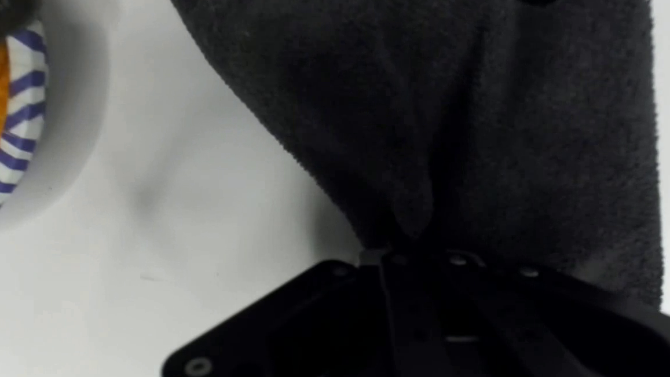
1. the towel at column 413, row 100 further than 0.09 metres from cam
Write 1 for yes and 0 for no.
1
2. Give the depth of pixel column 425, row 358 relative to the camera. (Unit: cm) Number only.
7.9
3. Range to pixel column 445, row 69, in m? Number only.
0.153
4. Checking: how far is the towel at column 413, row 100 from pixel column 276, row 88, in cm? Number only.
4.9
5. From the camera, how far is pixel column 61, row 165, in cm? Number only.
19.1
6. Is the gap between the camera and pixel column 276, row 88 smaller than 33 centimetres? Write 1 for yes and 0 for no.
1
